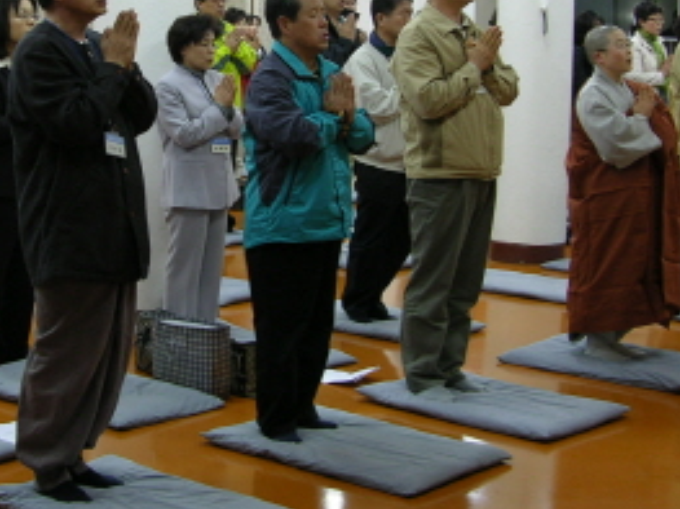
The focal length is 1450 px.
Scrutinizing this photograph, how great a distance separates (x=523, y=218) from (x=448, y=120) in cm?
405

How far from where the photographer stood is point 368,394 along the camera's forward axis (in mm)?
5578

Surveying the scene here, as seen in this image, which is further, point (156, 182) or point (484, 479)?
point (156, 182)

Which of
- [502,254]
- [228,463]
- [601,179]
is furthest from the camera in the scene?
[502,254]

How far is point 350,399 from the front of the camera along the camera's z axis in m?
5.63

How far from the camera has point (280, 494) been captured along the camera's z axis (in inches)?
175

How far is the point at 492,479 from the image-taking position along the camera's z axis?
474 cm

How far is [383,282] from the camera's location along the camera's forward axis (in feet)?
23.2

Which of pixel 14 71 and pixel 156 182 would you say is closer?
pixel 14 71

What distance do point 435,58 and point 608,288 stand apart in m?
1.37

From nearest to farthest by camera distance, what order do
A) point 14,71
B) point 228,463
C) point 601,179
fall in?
point 14,71
point 228,463
point 601,179

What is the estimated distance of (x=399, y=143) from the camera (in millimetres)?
6922

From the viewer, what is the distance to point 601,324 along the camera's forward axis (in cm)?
610

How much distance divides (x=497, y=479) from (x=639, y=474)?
49 cm

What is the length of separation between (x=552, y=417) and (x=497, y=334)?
1669 millimetres

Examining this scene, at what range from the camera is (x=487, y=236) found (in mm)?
5548

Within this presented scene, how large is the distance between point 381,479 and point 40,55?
1.69m

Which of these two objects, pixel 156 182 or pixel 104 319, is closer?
pixel 104 319

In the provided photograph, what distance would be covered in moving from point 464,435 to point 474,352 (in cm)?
138

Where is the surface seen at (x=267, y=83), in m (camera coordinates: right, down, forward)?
(-0.24, -0.56, 4.72)

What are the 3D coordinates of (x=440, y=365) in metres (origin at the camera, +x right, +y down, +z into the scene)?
(0.38, 0.42, 5.65)

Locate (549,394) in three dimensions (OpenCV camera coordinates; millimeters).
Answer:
(790, 525, 5693)

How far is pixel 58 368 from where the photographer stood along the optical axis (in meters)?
4.00
